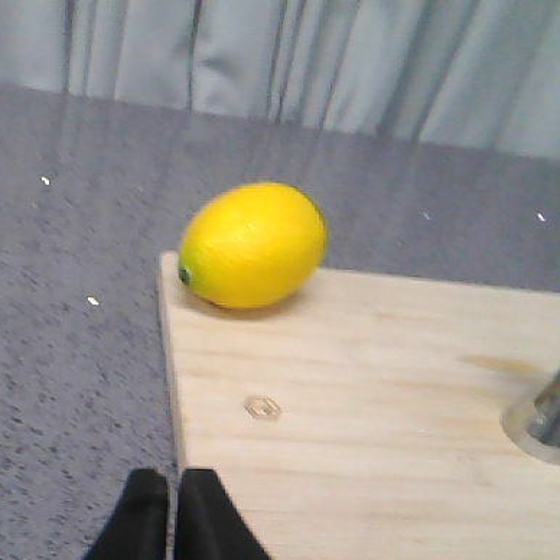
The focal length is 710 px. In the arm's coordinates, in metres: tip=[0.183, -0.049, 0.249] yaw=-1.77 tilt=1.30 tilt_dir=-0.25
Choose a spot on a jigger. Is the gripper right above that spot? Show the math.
Jigger: at (547, 425)
Going straight down, the gripper lands: below the image
Error right in the image ≈ 0.205 m
Error up in the image ≈ 0.169 m
Image right, in the arm's axes = (cos(yaw), sin(yaw)) = (cos(-1.77), sin(-1.77)) = (-0.198, -0.980)
Image up, in the arm's axes = (-sin(yaw), cos(yaw)) = (0.980, -0.198)
Move = error right × image right + error up × image up = 0.205 × (-0.198, -0.980) + 0.169 × (0.980, -0.198) = (0.125, -0.234) m
Goal = tip + move = (0.183, -0.049) + (0.125, -0.234) = (0.308, -0.283) m
Distance to move = √(0.125² + (-0.234)²) = 0.265 m
Lined up (within 0.02 m)? 0.265 ≥ 0.02, so no
